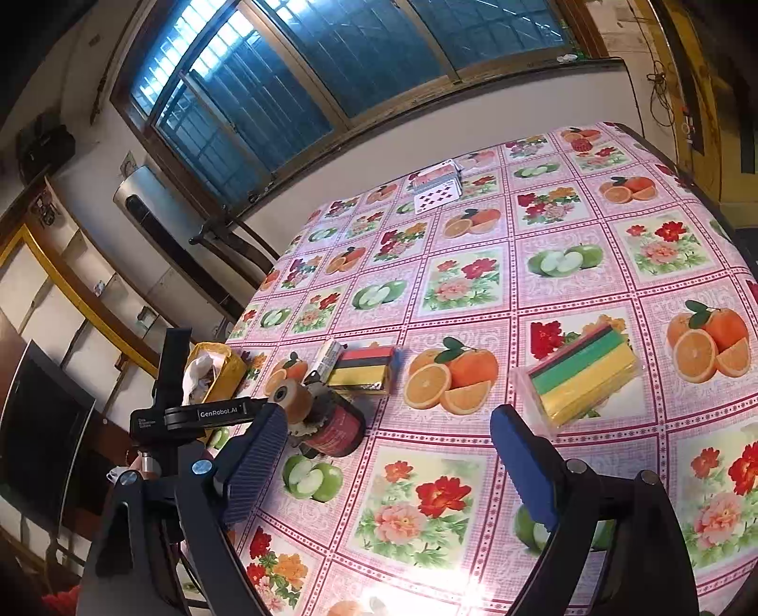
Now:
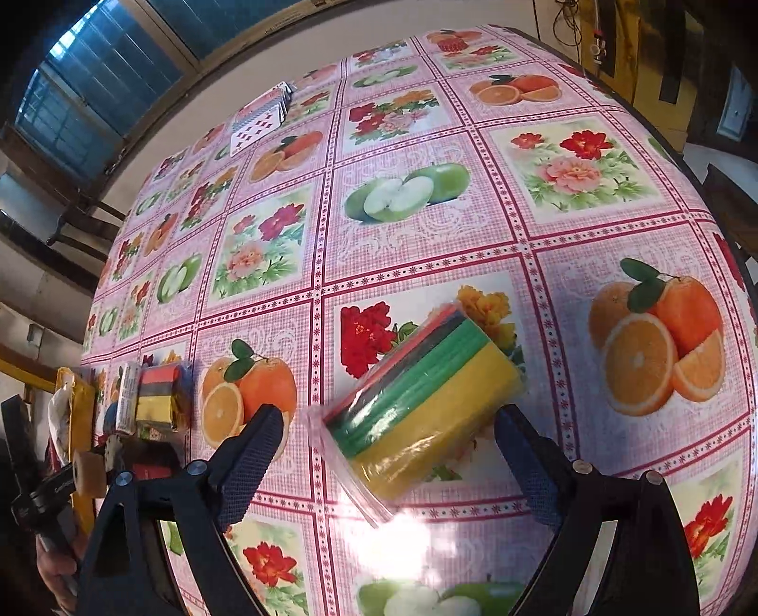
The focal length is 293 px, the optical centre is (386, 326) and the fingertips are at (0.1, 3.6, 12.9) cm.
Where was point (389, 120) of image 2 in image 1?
[548, 209]
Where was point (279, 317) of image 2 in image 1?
[485, 325]
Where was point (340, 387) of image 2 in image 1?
[530, 365]
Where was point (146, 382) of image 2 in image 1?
[348, 358]
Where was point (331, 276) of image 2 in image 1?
[523, 304]
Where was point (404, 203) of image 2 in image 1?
[566, 267]
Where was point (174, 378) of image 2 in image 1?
[389, 355]
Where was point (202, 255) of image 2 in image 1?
[407, 281]
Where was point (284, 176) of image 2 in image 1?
[475, 238]
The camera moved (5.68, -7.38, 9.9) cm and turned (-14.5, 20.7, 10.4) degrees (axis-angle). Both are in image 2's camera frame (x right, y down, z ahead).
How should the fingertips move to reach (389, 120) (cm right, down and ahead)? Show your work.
Same point in image 1: (548, 209)
Lens distortion: too large to triangulate
Depth ≈ 22.3 cm
Right of the camera ≈ 0.3 cm
Down from the camera ≈ -19.2 cm
From the fingertips = (right, down, depth) − fingertips = (0.3, -19.2, 22.3) − (0.1, 3.6, 12.9) = (0.2, -22.8, 9.4) cm
Between the fingers? no
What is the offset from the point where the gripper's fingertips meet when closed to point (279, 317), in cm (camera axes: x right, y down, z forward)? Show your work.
Same point in image 1: (485, 325)
Lens distortion: too large to triangulate
Depth ≈ 18.0 cm
Right of the camera ≈ -6.9 cm
Down from the camera ≈ -0.6 cm
From the fingertips = (right, down, depth) − fingertips = (-6.9, -0.6, 18.0) − (0.1, 3.6, 12.9) = (-7.0, -4.2, 5.1) cm
Between the fingers? no
